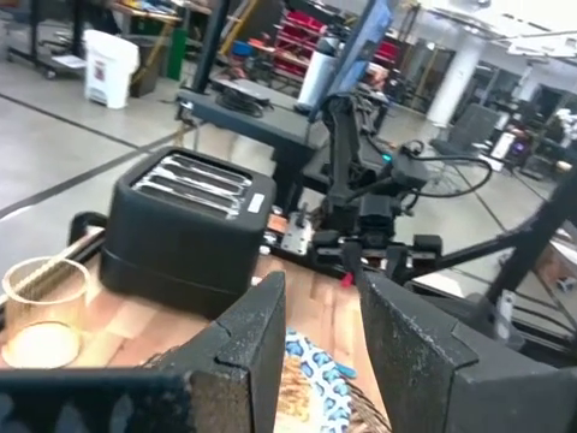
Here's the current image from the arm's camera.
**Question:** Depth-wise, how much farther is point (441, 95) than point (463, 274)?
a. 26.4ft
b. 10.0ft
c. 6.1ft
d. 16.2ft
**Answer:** c

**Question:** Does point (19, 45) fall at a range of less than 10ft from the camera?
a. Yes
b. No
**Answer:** b

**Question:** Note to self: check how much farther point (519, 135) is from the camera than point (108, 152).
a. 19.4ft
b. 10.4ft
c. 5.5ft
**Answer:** c

